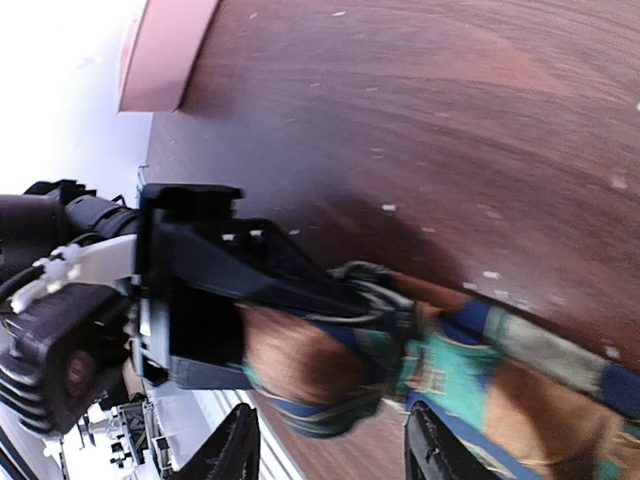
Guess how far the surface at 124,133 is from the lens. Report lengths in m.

Estimated at 0.588 m.

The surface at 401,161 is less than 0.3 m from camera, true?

Yes.

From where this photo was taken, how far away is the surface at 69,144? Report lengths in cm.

Approximately 52.6 cm.

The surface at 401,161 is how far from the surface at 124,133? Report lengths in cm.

I get 65.5 cm.

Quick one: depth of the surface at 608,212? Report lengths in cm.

Looks like 7.8 cm.

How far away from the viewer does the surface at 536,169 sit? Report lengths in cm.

It's 9.6 cm away.

